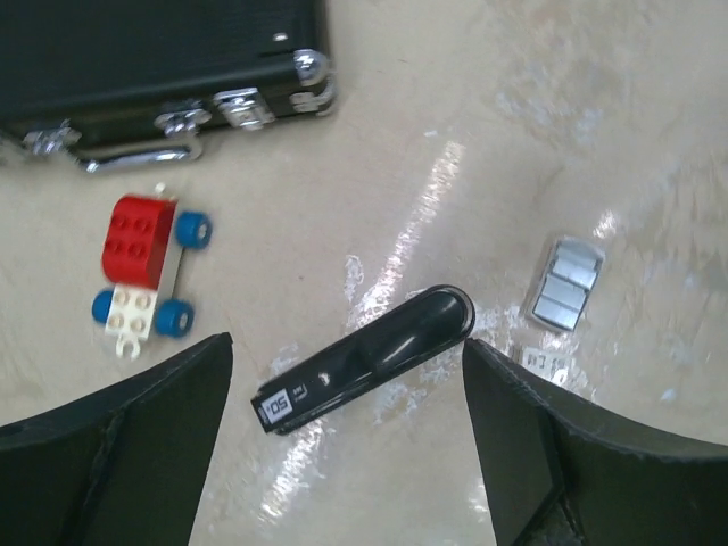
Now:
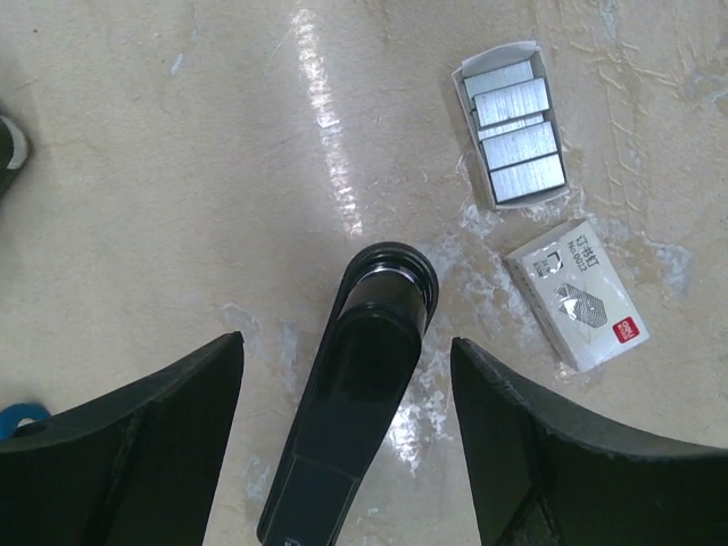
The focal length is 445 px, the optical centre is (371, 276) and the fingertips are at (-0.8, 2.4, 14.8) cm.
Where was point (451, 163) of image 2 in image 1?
[523, 278]
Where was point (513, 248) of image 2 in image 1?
[523, 345]
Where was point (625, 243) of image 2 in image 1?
[581, 388]
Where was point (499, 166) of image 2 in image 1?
[547, 296]
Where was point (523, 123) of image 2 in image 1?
[573, 287]
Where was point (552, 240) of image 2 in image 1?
[546, 352]
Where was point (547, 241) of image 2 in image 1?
[543, 351]
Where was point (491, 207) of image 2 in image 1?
[527, 314]
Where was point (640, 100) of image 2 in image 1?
[637, 323]
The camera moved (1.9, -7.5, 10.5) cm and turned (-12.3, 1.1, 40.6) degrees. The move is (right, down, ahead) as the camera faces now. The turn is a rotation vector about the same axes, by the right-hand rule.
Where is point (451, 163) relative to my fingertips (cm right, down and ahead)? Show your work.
Match in image 1: (523, 278)
Lens distortion: small
Corrected for the turn = (523, 278) rotated by (12.3, -1.1, -40.6) degrees = (451, 87)
Shift in y = 87 - 163 = -76 px
Pixels from centre = 87 - 276 = -189 px
Depth = (focal length * move down - pixels from centre * move ahead) / shift = (445 * (-7.5) - (-189) * 10.5) / (-76) = (-3337.5 - (-1984.5)) / (-76) = -1353 / (-76) = 17.8 cm
Right of the camera = (x - centre x) * depth / focal length = (451 - 371) * 17.8 / 445 = 3.2 cm
Down from the camera = (y - centre y) * depth / focal length = (163 - 276) * 17.8 / 445 = -4.5 cm
From the fingertips = (right, down, depth) - fingertips = (3.2, -4.5, 17.8) - (-0.8, 2.4, 14.8) = (4.0, -6.9, 3.0) cm
Between the fingers? no
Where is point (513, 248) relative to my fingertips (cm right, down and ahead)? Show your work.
Match in image 1: (523, 345)
Lens distortion: small
Corrected for the turn = (523, 345) rotated by (12.3, -1.1, -40.6) degrees = (492, 143)
Shift in y = 143 - 248 = -105 px
Pixels from centre = 143 - 276 = -133 px
Depth = (focal length * move down - pixels from centre * move ahead) / shift = (445 * (-7.5) - (-133) * 10.5) / (-105) = (-3337.5 - (-1396.5)) / (-105) = -1941 / (-105) = 18.5 cm
Right of the camera = (x - centre x) * depth / focal length = (513 - 371) * 18.5 / 445 = 5.9 cm
Down from the camera = (y - centre y) * depth / focal length = (248 - 276) * 18.5 / 445 = -1.2 cm
From the fingertips = (right, down, depth) - fingertips = (5.9, -1.2, 18.5) - (-0.8, 2.4, 14.8) = (6.7, -3.6, 3.7) cm
Between the fingers? no
